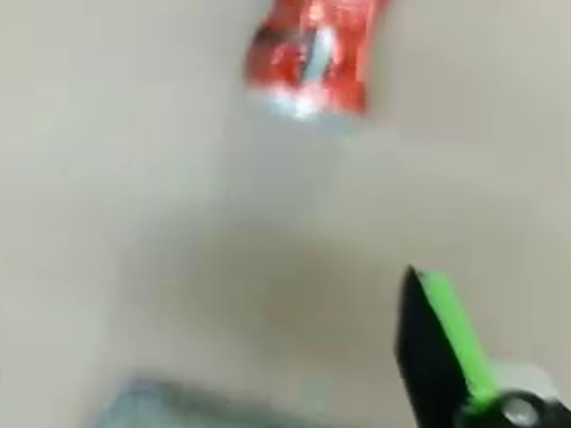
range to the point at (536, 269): 0.328 meters
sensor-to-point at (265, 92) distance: 0.277 meters
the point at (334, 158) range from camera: 0.322 meters
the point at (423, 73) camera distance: 0.318 meters
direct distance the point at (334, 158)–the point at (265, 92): 0.058 meters
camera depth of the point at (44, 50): 0.317 meters
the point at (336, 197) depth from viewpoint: 0.324 meters
